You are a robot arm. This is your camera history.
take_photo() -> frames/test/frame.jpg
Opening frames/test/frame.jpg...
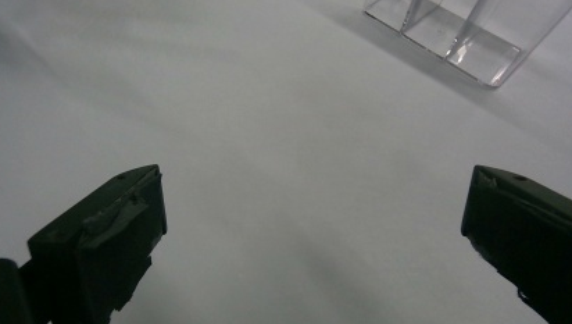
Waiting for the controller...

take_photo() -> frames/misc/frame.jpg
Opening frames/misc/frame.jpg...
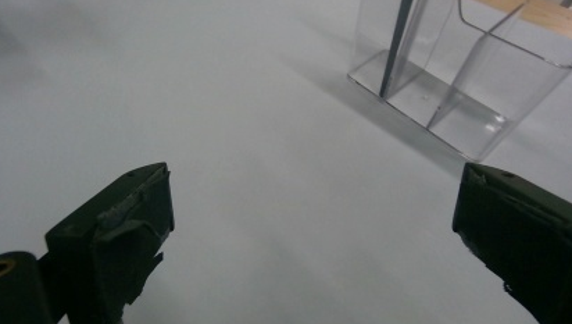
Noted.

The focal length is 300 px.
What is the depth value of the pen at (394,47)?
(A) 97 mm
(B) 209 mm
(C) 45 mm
B
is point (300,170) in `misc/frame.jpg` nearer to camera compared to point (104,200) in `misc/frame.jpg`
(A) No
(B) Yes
A
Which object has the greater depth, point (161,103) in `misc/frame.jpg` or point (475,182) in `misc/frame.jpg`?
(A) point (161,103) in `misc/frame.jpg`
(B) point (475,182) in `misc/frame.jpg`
A
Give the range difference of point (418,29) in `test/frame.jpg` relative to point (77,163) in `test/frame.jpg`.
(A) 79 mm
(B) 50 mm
B
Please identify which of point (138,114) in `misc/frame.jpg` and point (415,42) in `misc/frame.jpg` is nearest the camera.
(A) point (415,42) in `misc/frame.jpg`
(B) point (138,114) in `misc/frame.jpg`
A
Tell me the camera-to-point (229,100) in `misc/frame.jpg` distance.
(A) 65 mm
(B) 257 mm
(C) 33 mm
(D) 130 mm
B
